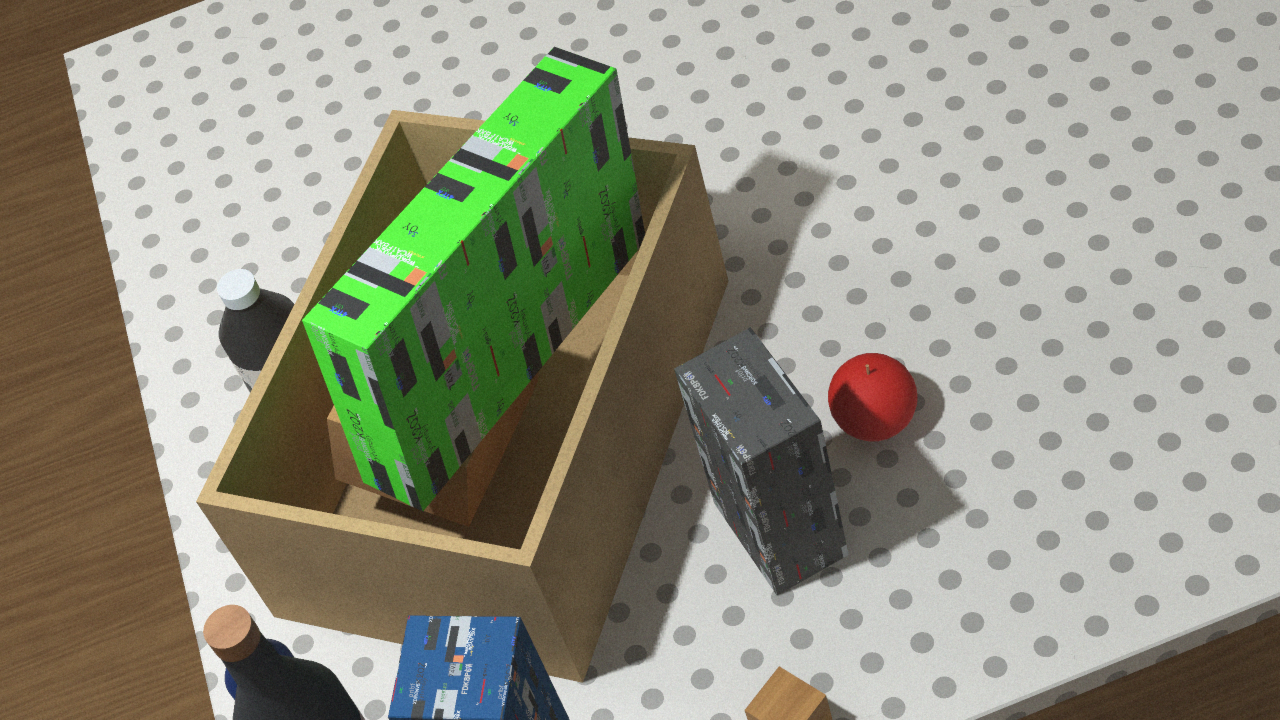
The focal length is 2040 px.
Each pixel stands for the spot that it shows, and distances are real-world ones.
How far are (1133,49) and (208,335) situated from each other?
840 millimetres

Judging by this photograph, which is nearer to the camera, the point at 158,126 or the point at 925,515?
the point at 925,515

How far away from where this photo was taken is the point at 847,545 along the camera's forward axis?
1.53 meters

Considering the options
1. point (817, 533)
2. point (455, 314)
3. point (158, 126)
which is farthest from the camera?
point (158, 126)

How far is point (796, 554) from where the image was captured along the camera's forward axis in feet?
4.88

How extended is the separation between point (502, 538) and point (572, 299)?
0.672 feet

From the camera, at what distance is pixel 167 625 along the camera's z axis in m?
2.53

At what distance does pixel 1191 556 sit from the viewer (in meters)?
1.47

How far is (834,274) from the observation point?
1.69 meters

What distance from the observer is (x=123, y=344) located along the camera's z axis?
2821mm

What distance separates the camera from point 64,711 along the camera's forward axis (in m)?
2.49

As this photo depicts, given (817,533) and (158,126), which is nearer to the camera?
(817,533)

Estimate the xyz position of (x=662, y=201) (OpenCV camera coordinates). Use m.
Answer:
(0.017, -0.120, 1.539)

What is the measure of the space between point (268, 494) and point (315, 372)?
10.4 cm

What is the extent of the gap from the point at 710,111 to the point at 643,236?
0.28 m

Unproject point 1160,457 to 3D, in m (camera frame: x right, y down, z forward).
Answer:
(0.389, 0.073, 1.525)

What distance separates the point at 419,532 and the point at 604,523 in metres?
0.16

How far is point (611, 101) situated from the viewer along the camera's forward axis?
1462 millimetres

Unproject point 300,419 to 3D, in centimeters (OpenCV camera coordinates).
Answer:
(-25.9, 4.5, 156.0)

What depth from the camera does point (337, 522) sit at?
4.663 feet

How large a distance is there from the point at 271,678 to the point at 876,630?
18.01 inches

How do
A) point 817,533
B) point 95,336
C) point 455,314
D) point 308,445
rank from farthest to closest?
point 95,336 > point 308,445 > point 817,533 > point 455,314

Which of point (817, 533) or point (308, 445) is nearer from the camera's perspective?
point (817, 533)
